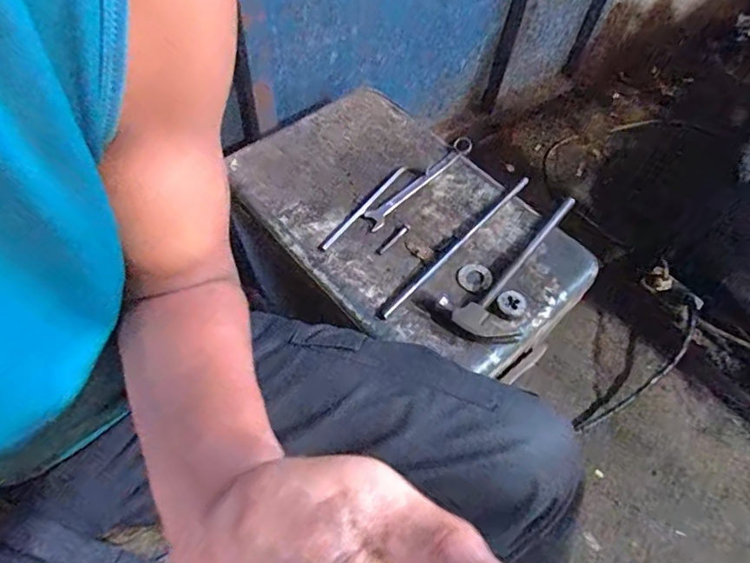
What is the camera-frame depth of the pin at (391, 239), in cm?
69.5
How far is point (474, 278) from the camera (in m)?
0.657
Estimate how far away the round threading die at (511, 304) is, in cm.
62.8
